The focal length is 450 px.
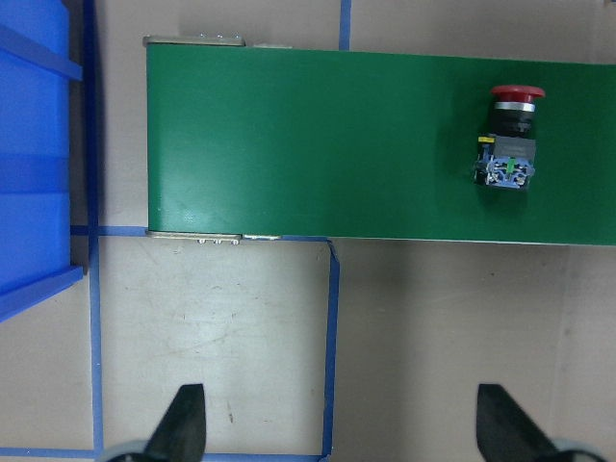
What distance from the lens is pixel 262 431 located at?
0.470 meters

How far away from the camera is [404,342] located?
46.1cm

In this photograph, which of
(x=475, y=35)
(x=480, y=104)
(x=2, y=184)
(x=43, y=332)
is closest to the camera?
(x=2, y=184)

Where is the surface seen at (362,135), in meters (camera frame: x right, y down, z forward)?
(0.041, -0.078, 0.364)

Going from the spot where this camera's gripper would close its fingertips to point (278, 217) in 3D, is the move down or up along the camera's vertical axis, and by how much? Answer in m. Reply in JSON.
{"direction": "up", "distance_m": 0.069}

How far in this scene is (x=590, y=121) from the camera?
0.364 m

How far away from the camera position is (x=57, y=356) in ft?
1.494

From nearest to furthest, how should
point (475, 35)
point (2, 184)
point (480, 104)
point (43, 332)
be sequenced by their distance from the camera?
point (2, 184)
point (480, 104)
point (475, 35)
point (43, 332)

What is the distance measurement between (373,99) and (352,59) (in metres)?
0.036

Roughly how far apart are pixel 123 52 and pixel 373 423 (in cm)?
44.8

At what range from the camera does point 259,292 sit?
451mm

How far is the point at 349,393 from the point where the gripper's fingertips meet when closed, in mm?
327

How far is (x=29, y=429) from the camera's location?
46.5 cm

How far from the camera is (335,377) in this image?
464 mm

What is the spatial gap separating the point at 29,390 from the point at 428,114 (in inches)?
18.80

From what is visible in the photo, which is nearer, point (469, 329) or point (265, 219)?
point (265, 219)

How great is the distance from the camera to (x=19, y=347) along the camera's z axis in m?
0.453

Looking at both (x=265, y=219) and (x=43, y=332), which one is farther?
(x=43, y=332)

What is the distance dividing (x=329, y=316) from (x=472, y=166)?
20.2 centimetres

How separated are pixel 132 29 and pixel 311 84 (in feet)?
0.627

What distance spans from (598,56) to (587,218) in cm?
17.4

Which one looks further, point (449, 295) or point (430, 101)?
point (449, 295)

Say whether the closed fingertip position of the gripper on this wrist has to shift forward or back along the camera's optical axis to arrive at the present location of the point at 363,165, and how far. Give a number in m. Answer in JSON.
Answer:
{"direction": "forward", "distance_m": 0.206}

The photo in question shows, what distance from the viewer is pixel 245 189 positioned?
0.369 metres

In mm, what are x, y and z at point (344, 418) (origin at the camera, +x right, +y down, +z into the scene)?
(34, 199, 470)

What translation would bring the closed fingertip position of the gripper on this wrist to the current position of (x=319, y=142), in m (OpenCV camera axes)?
(-0.006, -0.130, 0.204)

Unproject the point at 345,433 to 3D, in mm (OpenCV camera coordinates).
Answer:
(35, 216, 472)
